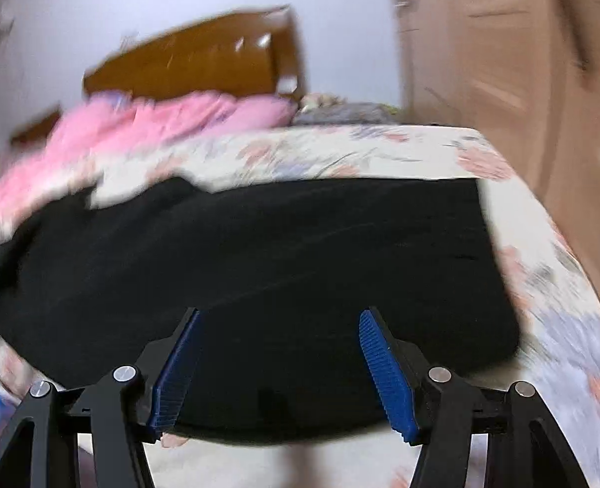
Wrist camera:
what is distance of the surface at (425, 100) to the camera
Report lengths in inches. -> Around 38.9 in.
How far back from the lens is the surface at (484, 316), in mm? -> Around 163 mm.
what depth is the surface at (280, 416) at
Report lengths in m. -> Around 0.156 m.
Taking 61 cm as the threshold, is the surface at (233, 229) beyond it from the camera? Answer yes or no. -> No.
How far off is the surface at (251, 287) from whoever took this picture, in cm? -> Around 23.4 cm.
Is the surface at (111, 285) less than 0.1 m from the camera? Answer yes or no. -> No.
